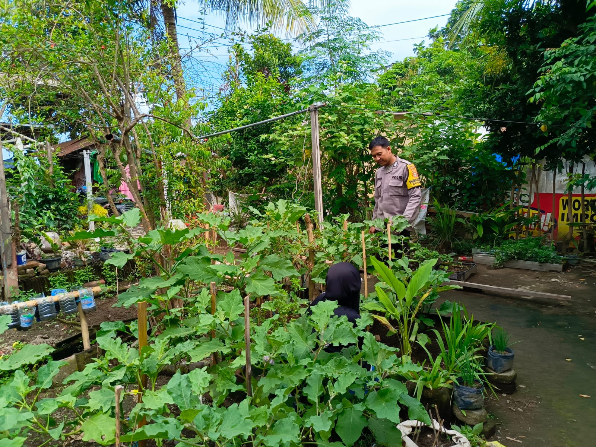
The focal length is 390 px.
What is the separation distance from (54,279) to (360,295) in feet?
13.5

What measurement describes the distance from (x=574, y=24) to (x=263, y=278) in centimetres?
649

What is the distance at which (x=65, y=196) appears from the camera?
6.43 meters

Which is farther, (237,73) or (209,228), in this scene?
(237,73)

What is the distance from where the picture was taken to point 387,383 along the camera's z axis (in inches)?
72.7

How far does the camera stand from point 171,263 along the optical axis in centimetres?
271

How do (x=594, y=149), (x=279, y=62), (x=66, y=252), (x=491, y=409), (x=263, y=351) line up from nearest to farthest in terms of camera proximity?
(x=263, y=351), (x=491, y=409), (x=594, y=149), (x=66, y=252), (x=279, y=62)

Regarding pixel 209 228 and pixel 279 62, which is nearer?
pixel 209 228

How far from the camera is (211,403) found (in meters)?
2.39

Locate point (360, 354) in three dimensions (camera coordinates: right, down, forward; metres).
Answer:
(0.31, 0.66, 1.97)

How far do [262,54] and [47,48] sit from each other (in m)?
7.94

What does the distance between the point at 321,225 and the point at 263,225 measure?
3.38 ft

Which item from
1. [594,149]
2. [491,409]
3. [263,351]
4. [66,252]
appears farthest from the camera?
[66,252]

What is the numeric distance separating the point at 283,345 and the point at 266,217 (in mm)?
1552

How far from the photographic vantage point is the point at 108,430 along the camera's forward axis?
62.8 inches

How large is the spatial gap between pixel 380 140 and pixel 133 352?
10.5 feet

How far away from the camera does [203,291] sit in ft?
7.36

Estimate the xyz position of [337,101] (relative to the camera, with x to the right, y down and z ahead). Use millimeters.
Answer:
(600, -1844, 5949)

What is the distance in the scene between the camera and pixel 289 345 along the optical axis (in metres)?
1.96

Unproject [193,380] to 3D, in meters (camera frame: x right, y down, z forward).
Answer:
(-0.42, 0.64, 1.59)

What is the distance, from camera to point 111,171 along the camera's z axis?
446 cm

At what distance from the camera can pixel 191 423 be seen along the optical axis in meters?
1.47
